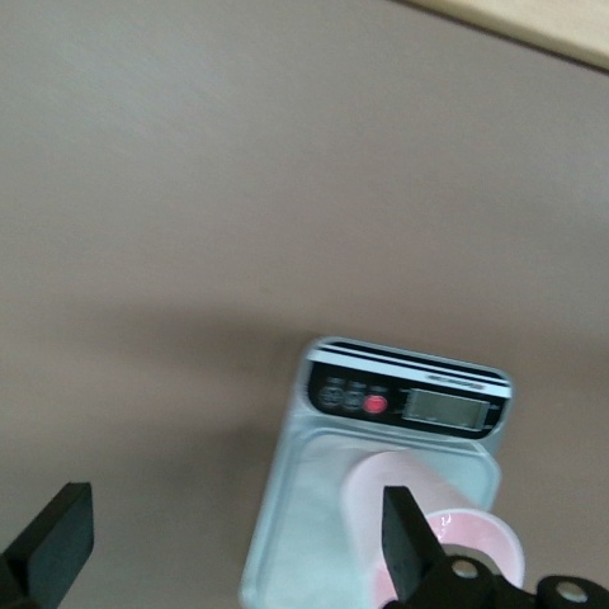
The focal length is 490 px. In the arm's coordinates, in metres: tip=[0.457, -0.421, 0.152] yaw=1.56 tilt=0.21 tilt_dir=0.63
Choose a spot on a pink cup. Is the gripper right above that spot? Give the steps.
Pink cup: at (475, 546)
Going straight down, the gripper lands at: (223, 346)
Gap right in the picture ≈ 0.109 m
Gap up in the picture ≈ -0.062 m
Picture right, in the arm's axes = (cos(yaw), sin(yaw)) = (cos(1.56), sin(1.56)) = (0.011, 1.000)
Picture up, in the arm's axes = (-sin(yaw), cos(yaw)) = (-1.000, 0.011)
Move = gap right × picture right + gap up × picture up = 0.109 × (0.011, 1.000) + (-0.062) × (-1.000, 0.011) = (0.063, 0.108) m
Goal = tip + move = (0.457, -0.421) + (0.063, 0.108) = (0.520, -0.313) m
Distance to move = √(0.063² + 0.108²) = 0.125 m
Lined up (within 0.02 m)? 0.125 ≥ 0.02, so no
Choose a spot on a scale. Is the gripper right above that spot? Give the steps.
Scale: at (406, 404)
Going straight down, the gripper lands at: (223, 346)
Gap right in the picture ≈ 0.113 m
Gap up in the picture ≈ -0.036 m
Picture right, in the arm's axes = (cos(yaw), sin(yaw)) = (cos(1.56), sin(1.56)) = (0.011, 1.000)
Picture up, in the arm's axes = (-sin(yaw), cos(yaw)) = (-1.000, 0.011)
Move = gap right × picture right + gap up × picture up = 0.113 × (0.011, 1.000) + (-0.036) × (-1.000, 0.011) = (0.037, 0.113) m
Goal = tip + move = (0.457, -0.421) + (0.037, 0.113) = (0.494, -0.308) m
Distance to move = √(0.037² + 0.113²) = 0.119 m
Lined up (within 0.02 m)? 0.119 ≥ 0.02, so no
